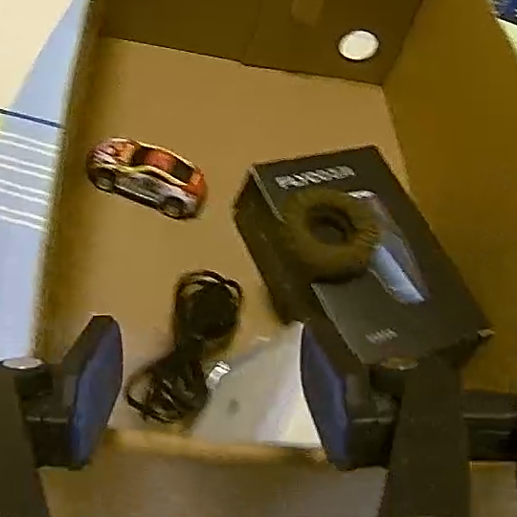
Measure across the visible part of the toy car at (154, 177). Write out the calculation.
True size ~ 6.6 cm
Edges: (92, 152), (205, 198)
Apparent size = sqrt((205 - 92)**2 + (198 - 152)**2) = 122 px
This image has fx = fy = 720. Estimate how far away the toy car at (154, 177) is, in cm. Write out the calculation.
Depth = focal length * true size / apparent size = 720 * 6.6 / 122 = 39.0 cm
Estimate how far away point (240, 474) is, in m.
0.162
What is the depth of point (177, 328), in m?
0.306
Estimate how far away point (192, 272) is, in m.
0.363
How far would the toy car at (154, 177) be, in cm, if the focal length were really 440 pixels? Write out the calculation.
Depth = focal length * true size / apparent size = 440 * 6.6 / 122 = 23.8 cm
